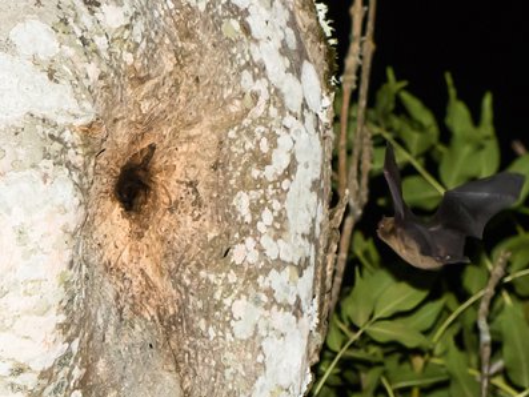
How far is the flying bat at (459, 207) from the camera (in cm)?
753.8
